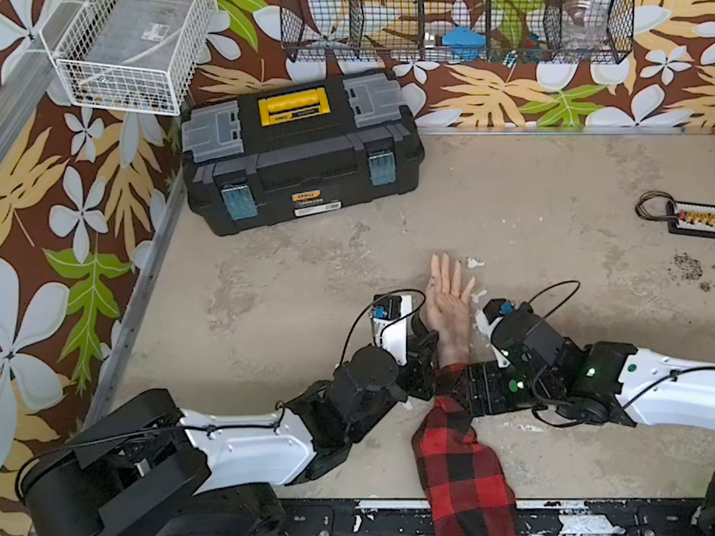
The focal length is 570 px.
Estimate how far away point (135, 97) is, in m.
0.804
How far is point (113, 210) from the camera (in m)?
0.969
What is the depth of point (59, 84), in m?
0.783
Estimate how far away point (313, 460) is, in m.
0.625
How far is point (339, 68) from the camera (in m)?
1.142
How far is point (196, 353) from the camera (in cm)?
92.7
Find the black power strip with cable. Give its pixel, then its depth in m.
(708, 221), 1.070 m
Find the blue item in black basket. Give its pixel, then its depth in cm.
(466, 44), 95.8 cm
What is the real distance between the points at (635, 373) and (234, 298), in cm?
68.6
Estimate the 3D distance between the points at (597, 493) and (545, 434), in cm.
10.2
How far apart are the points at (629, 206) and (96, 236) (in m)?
0.942
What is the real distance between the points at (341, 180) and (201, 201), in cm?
23.3
